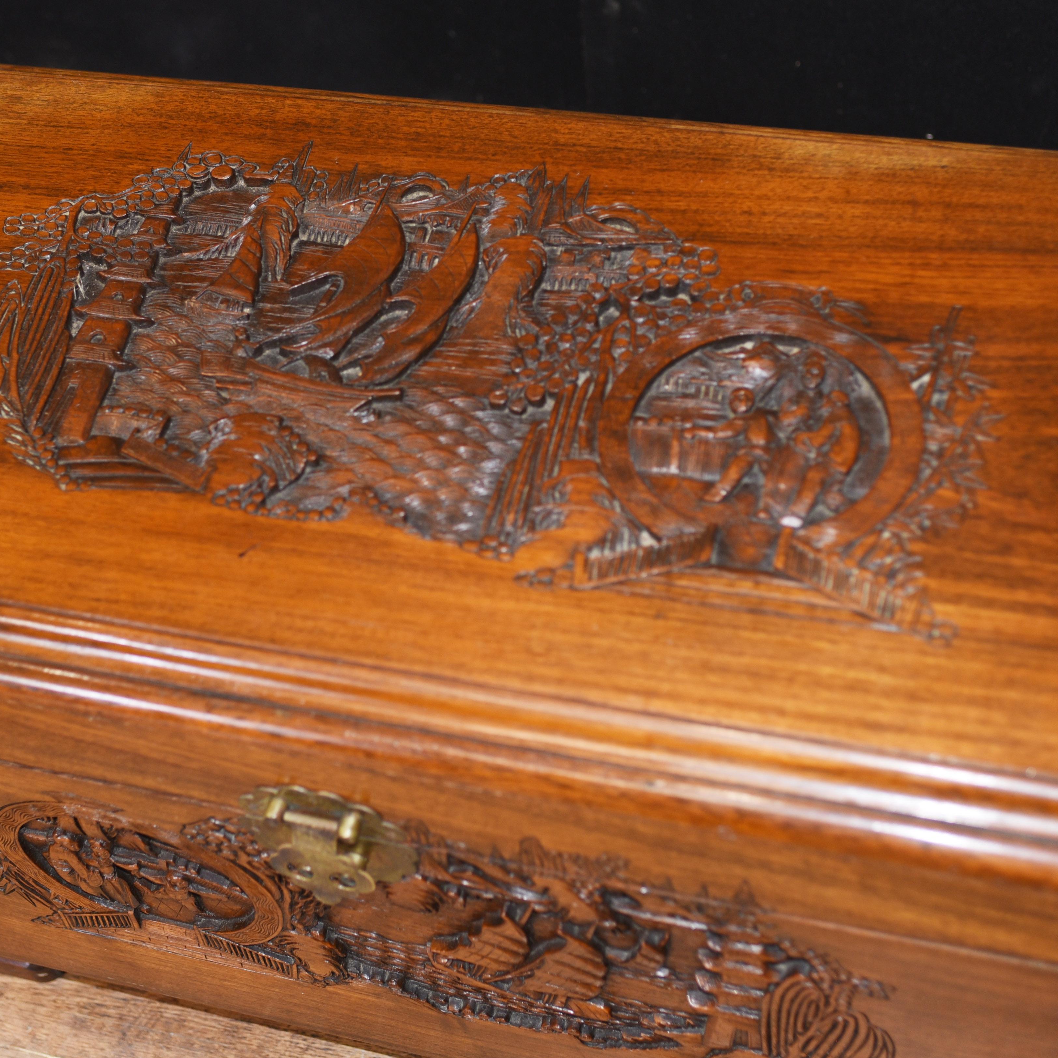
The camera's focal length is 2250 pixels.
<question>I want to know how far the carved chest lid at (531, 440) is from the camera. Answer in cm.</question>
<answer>120.1 centimetres</answer>
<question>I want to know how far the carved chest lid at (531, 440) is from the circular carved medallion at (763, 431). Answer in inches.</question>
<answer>4.8 inches</answer>
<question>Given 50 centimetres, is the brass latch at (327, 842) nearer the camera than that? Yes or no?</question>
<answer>No</answer>
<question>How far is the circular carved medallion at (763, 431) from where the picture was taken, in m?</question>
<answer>1.178 metres</answer>
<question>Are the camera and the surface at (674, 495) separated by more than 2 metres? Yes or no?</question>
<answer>No</answer>
